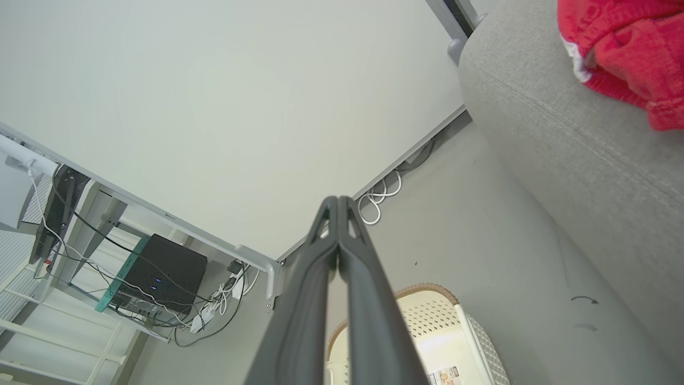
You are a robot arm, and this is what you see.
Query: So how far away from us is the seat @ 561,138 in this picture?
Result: 20.9 cm
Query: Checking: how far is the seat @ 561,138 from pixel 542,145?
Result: 2.6 cm
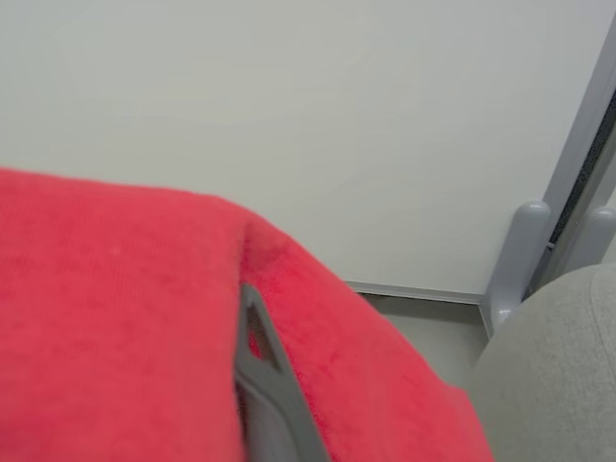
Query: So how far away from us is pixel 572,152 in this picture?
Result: 61.5 cm
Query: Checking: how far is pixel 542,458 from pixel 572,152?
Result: 41.0 cm
